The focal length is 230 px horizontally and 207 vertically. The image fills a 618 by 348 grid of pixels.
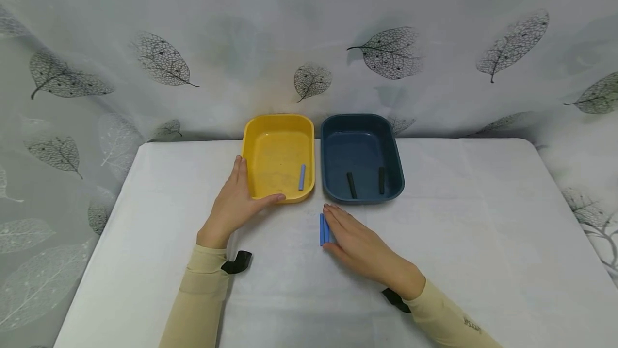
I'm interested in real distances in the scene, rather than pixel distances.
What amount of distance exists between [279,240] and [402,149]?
15.15 inches

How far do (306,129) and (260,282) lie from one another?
383 millimetres

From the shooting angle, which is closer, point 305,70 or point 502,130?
point 305,70

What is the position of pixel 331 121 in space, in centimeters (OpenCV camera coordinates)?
(6.0, -15.3, 59.9)

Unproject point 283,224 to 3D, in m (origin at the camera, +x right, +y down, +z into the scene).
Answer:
(-0.056, 0.120, 0.495)

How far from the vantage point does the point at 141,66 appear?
38.9 centimetres

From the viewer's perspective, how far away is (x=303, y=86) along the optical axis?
469 mm

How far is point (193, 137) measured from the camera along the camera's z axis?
0.67m

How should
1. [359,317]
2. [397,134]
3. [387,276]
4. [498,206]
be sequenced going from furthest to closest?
1. [397,134]
2. [498,206]
3. [359,317]
4. [387,276]

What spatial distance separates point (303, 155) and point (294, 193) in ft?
0.35

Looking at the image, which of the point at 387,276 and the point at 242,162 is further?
the point at 242,162

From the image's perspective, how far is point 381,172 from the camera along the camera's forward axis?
1.775ft

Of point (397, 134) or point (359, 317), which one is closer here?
point (359, 317)

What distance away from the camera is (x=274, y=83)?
0.46 metres

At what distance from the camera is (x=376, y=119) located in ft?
1.97

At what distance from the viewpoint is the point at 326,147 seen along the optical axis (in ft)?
1.85

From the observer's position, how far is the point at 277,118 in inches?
22.22

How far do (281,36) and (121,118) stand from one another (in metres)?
0.43

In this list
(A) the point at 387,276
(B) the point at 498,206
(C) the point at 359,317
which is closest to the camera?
(A) the point at 387,276

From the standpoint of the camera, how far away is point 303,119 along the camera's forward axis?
56.0 centimetres

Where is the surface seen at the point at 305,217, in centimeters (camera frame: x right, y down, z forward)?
(-0.7, 10.5, 49.9)

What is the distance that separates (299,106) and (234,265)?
39.6cm

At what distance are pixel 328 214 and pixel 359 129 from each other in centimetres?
28.0
